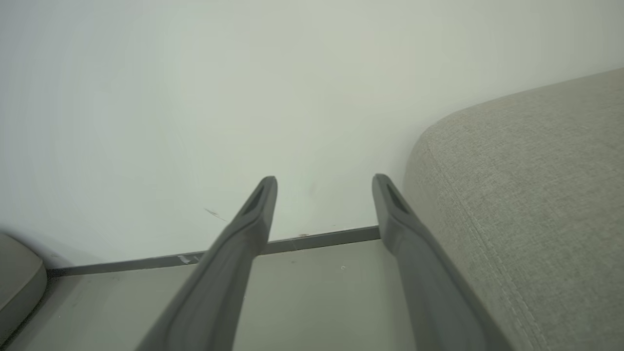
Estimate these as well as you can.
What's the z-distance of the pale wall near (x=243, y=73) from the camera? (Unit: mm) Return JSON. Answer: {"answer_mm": 372}
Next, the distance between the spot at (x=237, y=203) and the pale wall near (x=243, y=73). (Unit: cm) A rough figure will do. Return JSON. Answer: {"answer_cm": 30}
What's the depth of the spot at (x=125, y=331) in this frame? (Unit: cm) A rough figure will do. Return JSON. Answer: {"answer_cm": 60}
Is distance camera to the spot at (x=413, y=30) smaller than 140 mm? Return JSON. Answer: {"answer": false}
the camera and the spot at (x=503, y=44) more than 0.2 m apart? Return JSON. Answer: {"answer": true}
